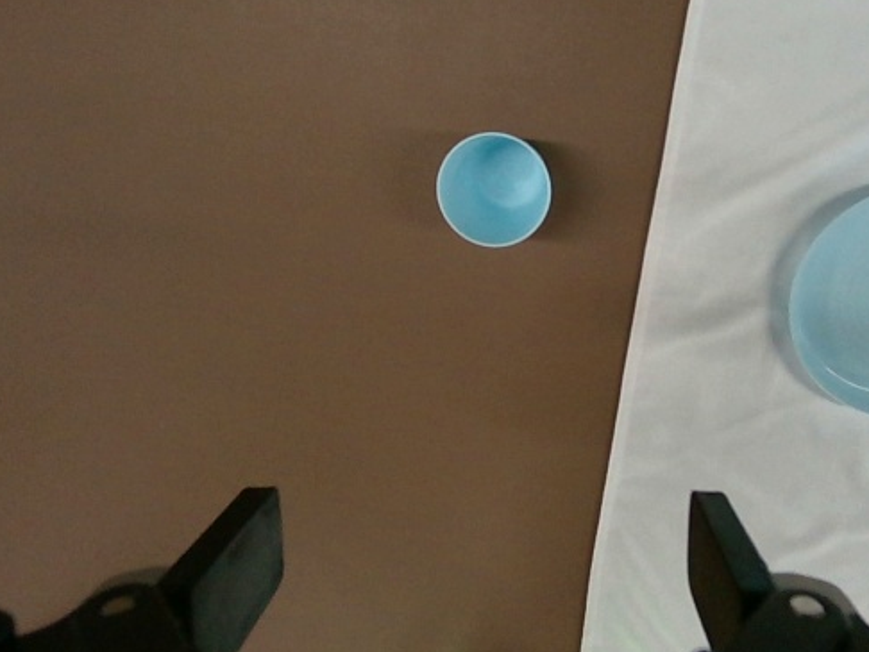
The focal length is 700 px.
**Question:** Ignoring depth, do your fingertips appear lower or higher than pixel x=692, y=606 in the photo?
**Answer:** higher

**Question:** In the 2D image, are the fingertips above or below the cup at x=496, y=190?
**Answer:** below

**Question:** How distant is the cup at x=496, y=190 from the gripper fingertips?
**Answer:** 38.2 centimeters

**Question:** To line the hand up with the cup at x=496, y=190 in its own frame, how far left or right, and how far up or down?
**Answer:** left: 1.4 centimeters / up: 8.9 centimeters

